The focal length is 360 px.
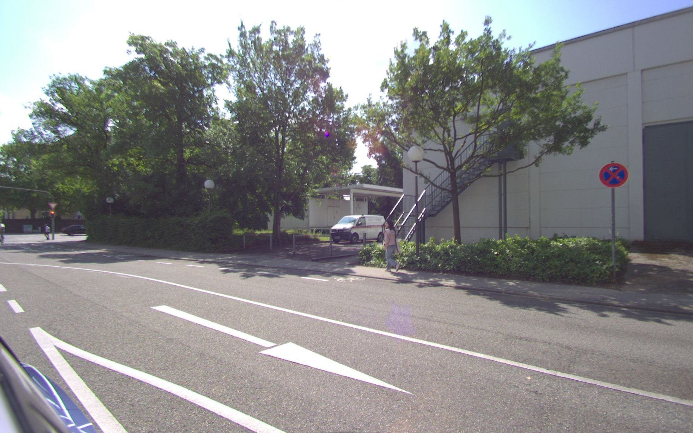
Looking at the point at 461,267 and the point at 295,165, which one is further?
the point at 295,165

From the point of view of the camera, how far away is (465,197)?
17315 millimetres

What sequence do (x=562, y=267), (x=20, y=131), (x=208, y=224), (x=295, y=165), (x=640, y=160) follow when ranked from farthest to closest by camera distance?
(x=20, y=131) > (x=295, y=165) > (x=208, y=224) > (x=640, y=160) > (x=562, y=267)

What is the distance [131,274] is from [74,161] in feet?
77.4

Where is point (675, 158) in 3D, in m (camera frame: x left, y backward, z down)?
(-11.79, -12.69, -1.94)

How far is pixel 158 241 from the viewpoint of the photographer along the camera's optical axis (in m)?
23.7

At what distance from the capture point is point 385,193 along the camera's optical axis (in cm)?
3972

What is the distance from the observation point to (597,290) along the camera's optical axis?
795 cm

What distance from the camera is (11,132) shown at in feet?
97.4

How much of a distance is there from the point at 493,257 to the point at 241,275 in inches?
293

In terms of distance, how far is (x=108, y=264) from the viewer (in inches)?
568

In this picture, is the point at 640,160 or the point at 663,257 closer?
the point at 663,257

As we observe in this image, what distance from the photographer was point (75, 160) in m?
28.9

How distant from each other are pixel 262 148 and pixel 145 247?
11.3 metres

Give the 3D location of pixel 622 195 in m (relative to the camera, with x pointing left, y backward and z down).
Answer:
(-10.64, -13.62, -0.75)

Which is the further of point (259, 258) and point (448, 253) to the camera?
point (259, 258)

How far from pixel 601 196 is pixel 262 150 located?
53.5 ft

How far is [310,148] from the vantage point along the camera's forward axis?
67.3ft

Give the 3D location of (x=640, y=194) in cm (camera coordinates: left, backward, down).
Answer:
(-1100, -1323, -75)

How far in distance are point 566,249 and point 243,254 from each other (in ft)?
45.9

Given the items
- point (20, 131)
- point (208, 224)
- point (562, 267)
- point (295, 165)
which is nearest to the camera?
point (562, 267)

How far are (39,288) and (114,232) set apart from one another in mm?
22458

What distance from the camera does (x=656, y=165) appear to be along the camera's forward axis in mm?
13018
